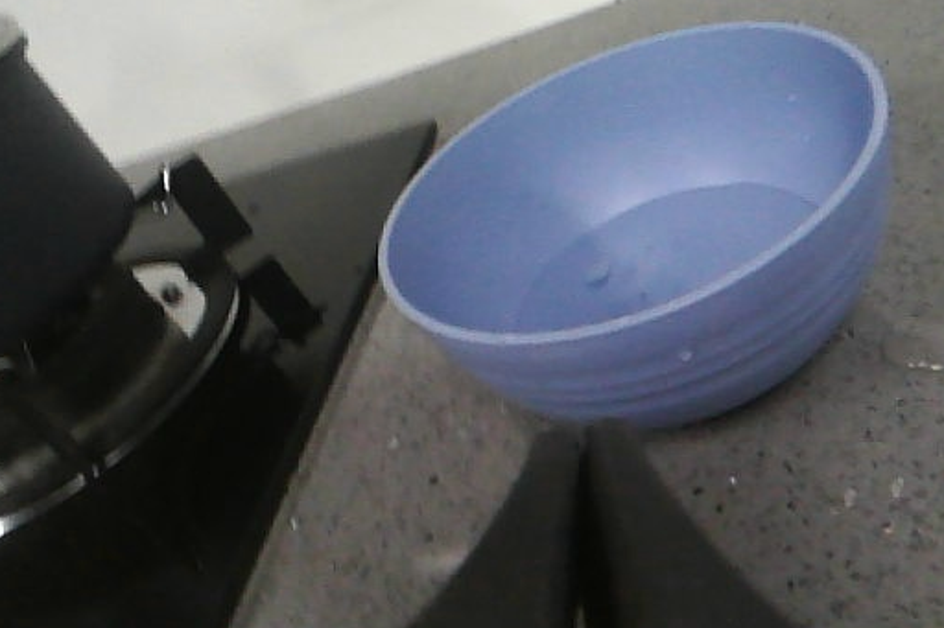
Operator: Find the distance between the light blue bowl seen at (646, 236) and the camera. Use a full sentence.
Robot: The camera is separated from the light blue bowl seen at (646, 236) by 32.6 centimetres.
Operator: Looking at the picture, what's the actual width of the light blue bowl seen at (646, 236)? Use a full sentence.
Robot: The breadth of the light blue bowl seen at (646, 236) is about 12.2 centimetres.
